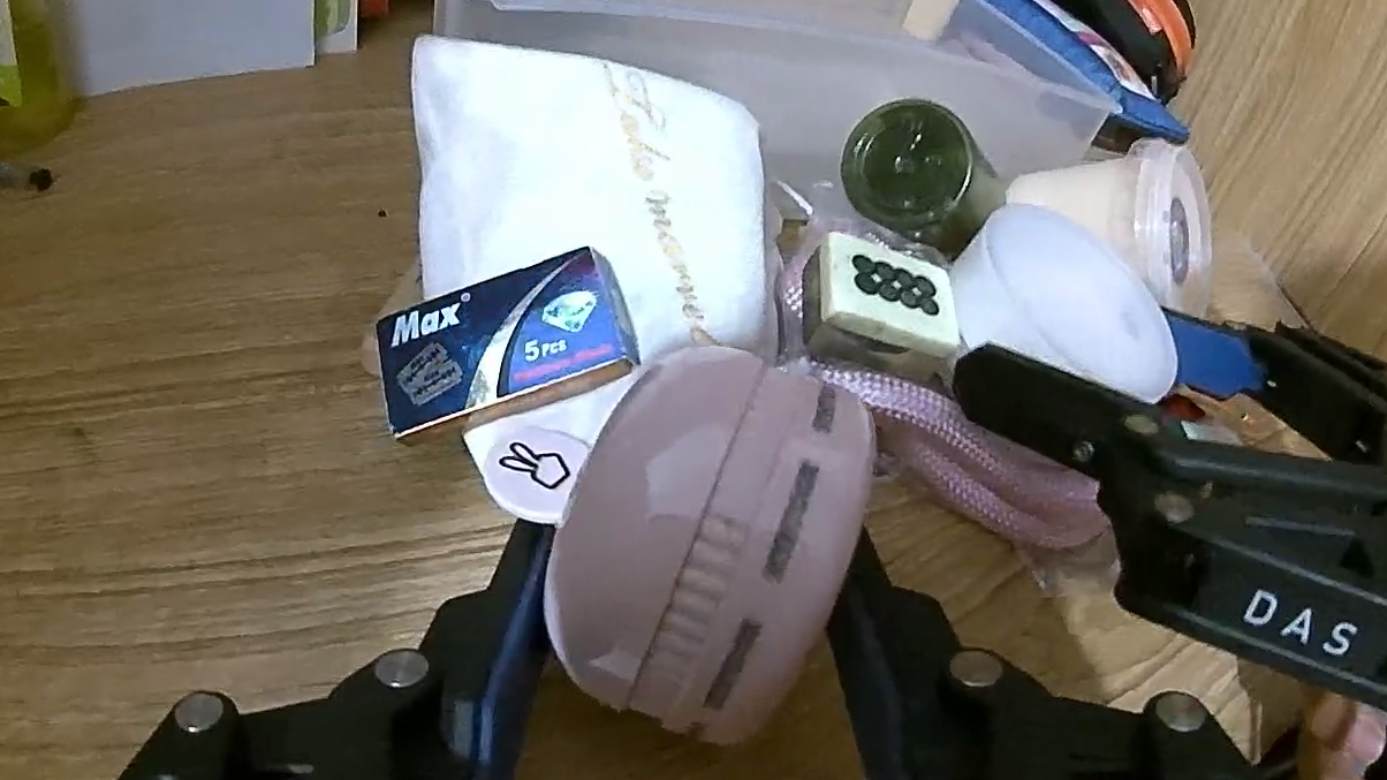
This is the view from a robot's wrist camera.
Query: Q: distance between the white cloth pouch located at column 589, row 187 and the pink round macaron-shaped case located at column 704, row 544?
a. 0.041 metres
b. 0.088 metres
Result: b
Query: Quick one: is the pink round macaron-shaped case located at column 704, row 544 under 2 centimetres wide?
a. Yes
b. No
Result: b
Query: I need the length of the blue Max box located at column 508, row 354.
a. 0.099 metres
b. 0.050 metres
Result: b
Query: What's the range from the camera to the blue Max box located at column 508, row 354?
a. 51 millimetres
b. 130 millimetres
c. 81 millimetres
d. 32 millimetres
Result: b
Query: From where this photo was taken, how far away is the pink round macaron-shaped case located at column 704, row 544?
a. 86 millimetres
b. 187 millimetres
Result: a
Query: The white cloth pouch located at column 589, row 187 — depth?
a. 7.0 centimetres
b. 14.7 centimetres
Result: b
